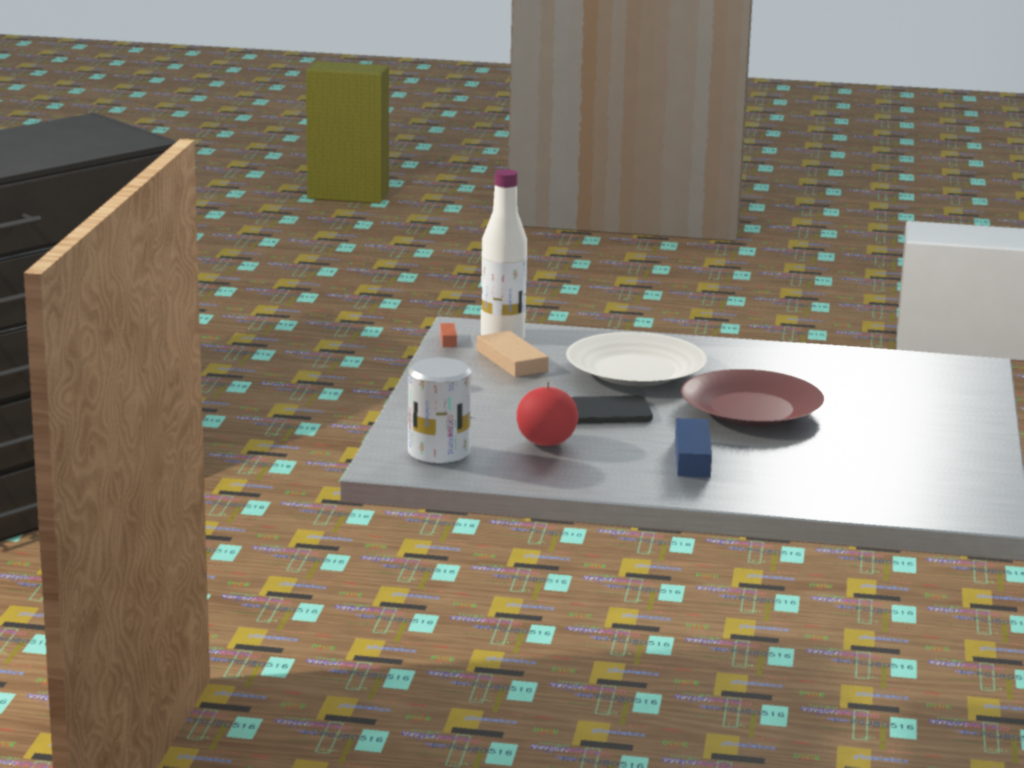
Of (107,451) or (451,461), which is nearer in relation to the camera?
(451,461)

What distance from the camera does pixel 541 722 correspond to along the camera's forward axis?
336.9cm

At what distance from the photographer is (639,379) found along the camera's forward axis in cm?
296.2

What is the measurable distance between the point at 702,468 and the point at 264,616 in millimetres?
1205

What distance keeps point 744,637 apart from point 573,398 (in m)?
0.90

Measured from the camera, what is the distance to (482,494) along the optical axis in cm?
262.6

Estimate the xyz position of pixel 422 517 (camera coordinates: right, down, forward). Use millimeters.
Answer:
(-158, 236, 4041)

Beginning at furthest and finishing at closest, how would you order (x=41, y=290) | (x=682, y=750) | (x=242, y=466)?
1. (x=242, y=466)
2. (x=682, y=750)
3. (x=41, y=290)

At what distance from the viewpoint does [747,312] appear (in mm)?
5110

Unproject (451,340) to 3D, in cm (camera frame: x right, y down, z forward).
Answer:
(-8.1, -5.8, 306.8)

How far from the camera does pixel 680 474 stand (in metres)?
2.68

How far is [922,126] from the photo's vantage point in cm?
669.6

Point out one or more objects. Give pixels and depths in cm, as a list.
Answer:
- box (512, 353): 299.2 cm
- can (439, 410): 266.7 cm

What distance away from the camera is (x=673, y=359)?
3.03 metres

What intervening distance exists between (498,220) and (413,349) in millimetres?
1816

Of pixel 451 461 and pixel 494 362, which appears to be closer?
pixel 451 461

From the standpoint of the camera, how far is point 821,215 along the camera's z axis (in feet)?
19.12

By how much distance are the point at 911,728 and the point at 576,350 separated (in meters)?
0.83
